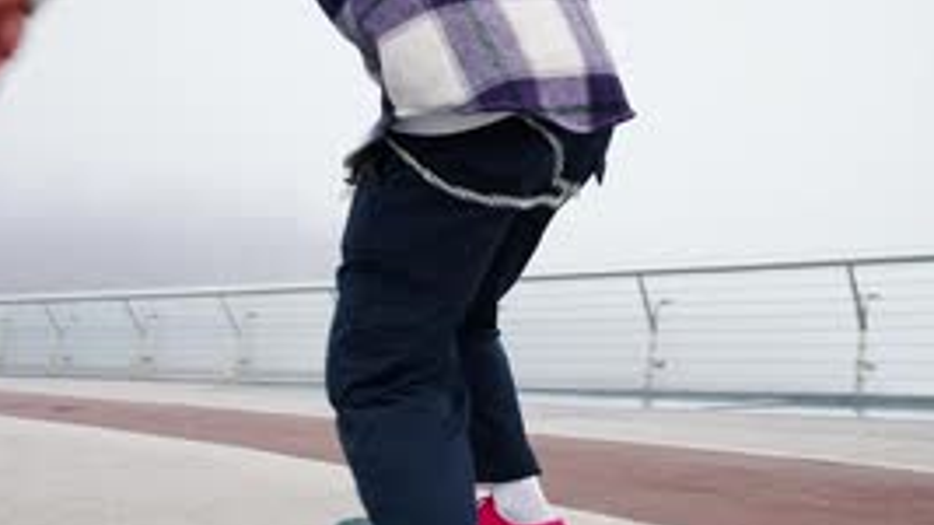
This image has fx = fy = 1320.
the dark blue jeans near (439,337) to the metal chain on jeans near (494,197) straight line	0.22 m
